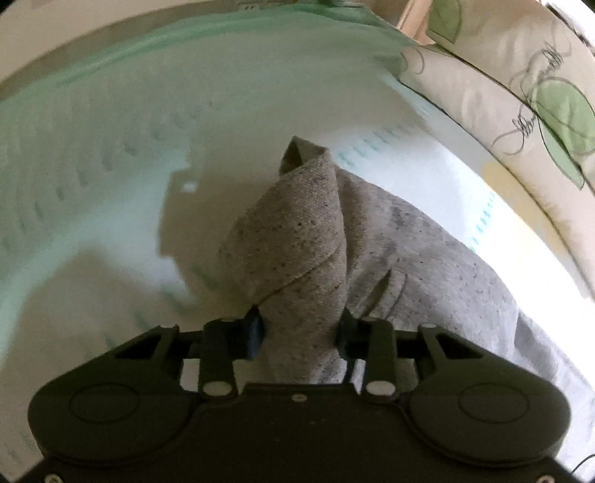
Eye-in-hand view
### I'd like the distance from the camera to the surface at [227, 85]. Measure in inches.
Somewhere near 10.0 in.

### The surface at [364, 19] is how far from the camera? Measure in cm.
The surface at [364, 19] sits about 55.5 cm away.

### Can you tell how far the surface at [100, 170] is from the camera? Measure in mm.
168 mm, roughly.

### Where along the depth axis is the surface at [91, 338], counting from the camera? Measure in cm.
I'd estimate 11.2 cm.

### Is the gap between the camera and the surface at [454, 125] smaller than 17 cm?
no

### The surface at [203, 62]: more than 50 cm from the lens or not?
no

